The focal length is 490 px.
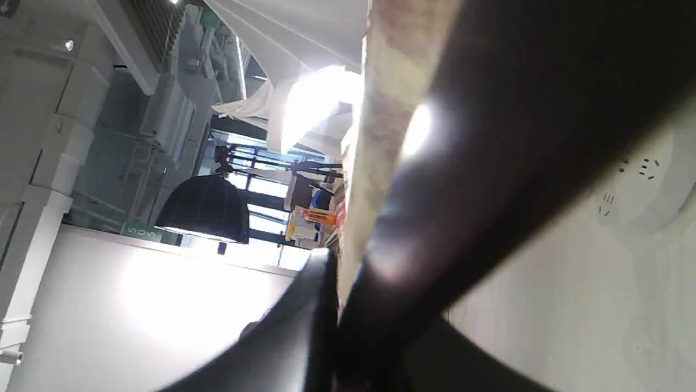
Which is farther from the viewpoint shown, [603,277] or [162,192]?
[162,192]

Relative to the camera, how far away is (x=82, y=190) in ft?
14.534

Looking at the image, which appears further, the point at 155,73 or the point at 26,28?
the point at 155,73

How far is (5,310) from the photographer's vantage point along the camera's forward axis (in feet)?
11.319

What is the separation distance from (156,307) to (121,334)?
0.292m

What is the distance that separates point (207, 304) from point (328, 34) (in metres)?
2.819

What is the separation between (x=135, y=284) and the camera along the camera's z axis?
12.807ft

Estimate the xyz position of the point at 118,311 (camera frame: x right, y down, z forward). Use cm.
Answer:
(-176.8, 110.8, 376.3)

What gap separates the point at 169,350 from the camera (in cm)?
366.2

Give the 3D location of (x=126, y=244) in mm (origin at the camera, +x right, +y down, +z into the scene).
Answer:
(-1858, 647, 4094)

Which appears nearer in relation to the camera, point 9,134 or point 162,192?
point 9,134

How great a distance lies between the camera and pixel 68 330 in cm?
365.2

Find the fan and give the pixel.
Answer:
(392, 135)

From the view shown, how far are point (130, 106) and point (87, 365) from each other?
93.91 inches

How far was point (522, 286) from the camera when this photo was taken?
0.673 metres

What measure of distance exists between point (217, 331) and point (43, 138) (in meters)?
1.936

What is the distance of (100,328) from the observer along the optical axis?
3684mm
